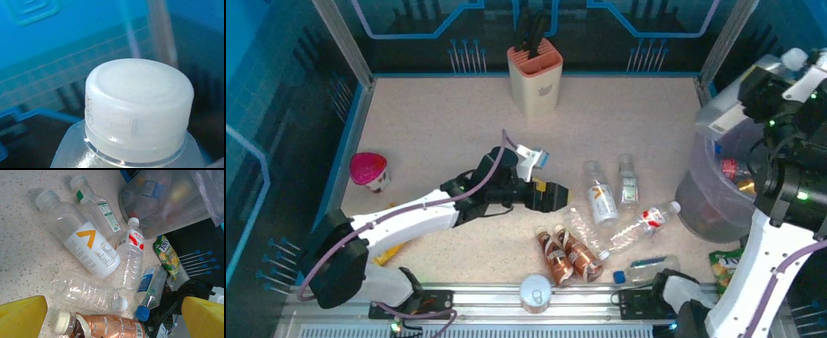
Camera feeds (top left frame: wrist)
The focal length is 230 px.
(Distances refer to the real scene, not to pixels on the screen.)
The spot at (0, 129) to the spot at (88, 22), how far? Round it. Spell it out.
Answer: Thirty-nine centimetres
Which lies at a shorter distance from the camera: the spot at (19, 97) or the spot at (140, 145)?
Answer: The spot at (140, 145)
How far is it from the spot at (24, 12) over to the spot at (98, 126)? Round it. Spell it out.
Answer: Fifty-five centimetres
